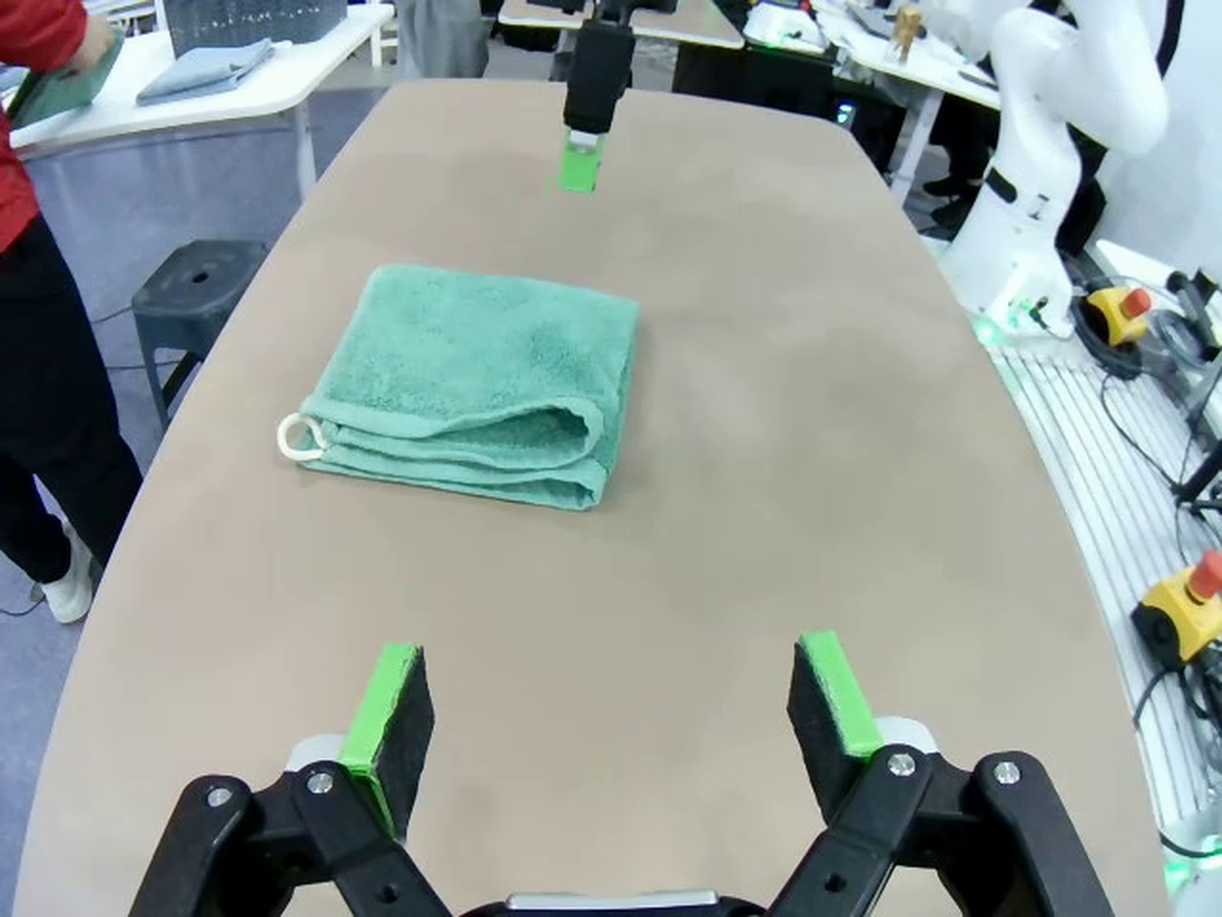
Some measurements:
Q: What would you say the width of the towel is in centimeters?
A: 18.2 cm, roughly.
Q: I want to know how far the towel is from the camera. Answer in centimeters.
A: Roughly 40.6 cm from the viewpoint.
